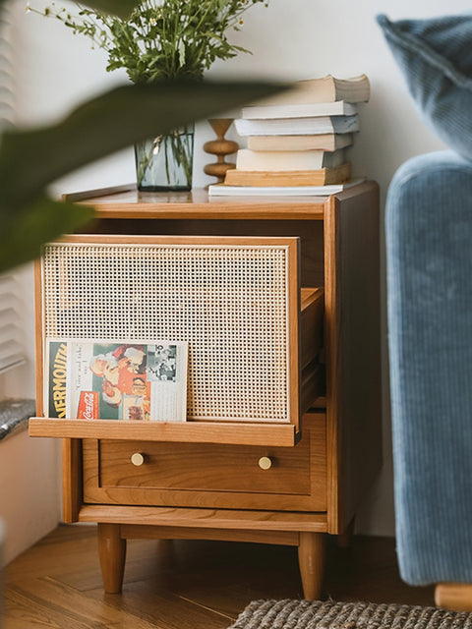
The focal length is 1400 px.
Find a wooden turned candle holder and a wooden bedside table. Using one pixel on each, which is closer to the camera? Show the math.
Wooden turned candle holder: pixel (219, 148), depth ≈ 231.3 cm
Wooden bedside table: pixel (251, 453), depth ≈ 202.8 cm
Depths: 202.8 < 231.3
Answer: wooden bedside table
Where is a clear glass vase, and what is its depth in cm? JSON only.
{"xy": [165, 161], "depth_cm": 220.9}
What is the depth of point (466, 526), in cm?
143.3
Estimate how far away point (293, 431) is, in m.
1.859
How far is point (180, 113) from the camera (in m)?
0.985
